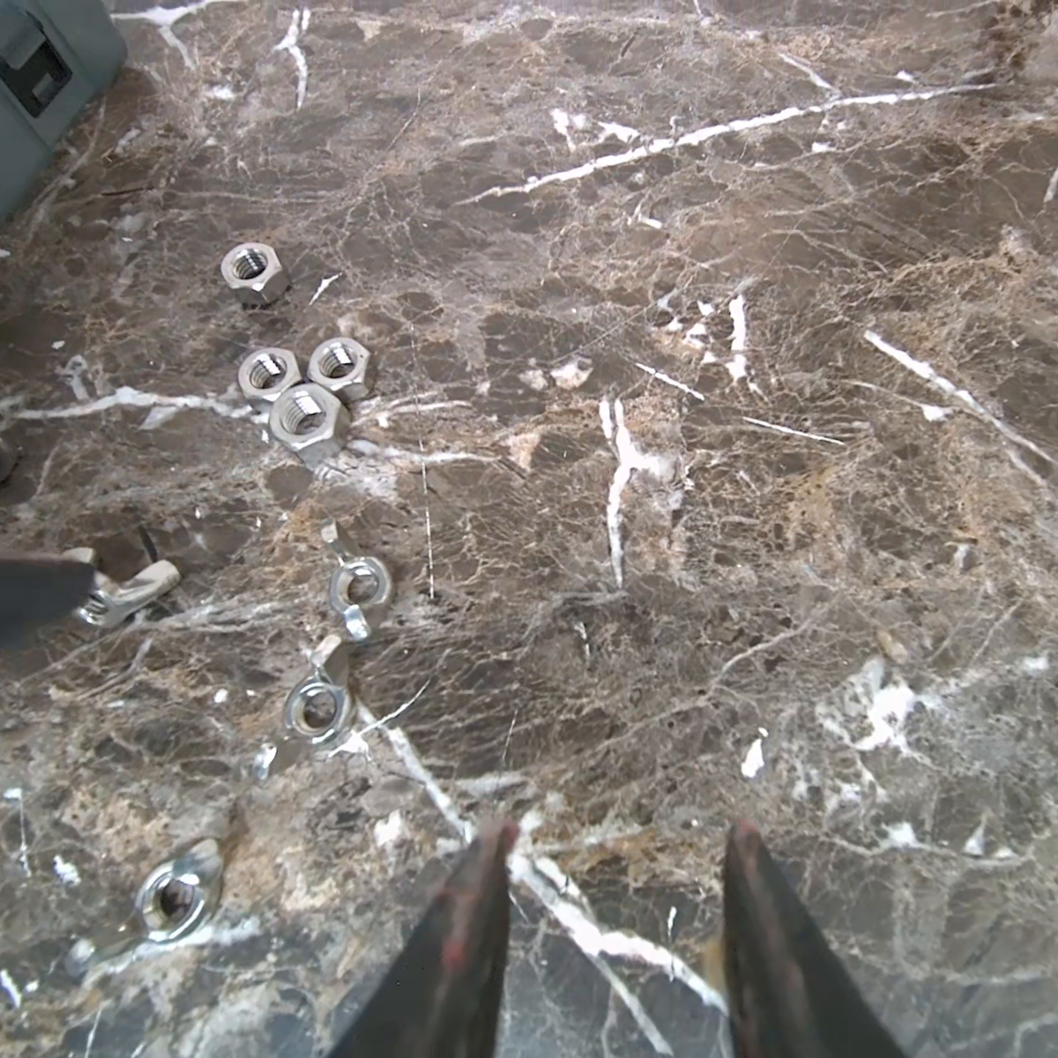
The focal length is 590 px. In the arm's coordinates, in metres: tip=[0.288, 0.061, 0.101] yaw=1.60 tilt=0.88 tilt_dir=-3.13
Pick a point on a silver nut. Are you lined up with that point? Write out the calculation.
Silver nut: at (254, 270)
Spot straight below the gripper: (610, 835)
Gap right in the image ≈ -0.149 m
Gap up in the image ≈ 0.195 m
Image right, in the arm's axes = (cos(yaw), sin(yaw)) = (cos(1.60), sin(1.60)) = (-0.029, 1.000)
Image up, in the arm's axes = (-sin(yaw), cos(yaw)) = (-1.000, -0.029)
Move = gap right × image right + gap up × image up = -0.149 × (-0.029, 1.000) + 0.195 × (-1.000, -0.029) = (-0.191, -0.155) m
Goal = tip + move = (0.288, 0.061) + (-0.191, -0.155) = (0.097, -0.094) m
Length of the move = √((-0.191)² + (-0.155)²) = 0.246 m
Lined up (within 0.02 m)? 0.246 ≥ 0.02, so no
